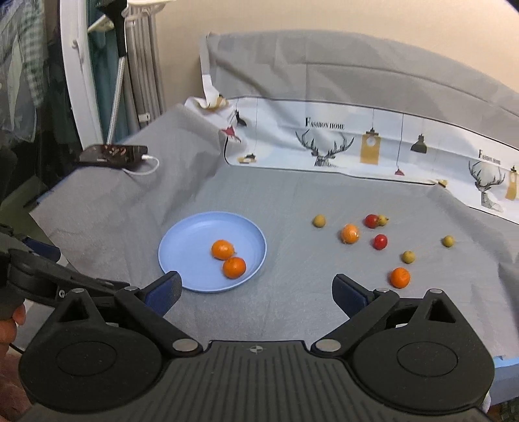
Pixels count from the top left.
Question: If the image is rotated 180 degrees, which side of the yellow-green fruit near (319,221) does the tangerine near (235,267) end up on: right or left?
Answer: Right.

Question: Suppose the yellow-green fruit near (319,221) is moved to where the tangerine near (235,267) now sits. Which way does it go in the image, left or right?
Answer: Left.

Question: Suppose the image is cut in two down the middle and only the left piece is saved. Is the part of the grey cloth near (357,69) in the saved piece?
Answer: No.

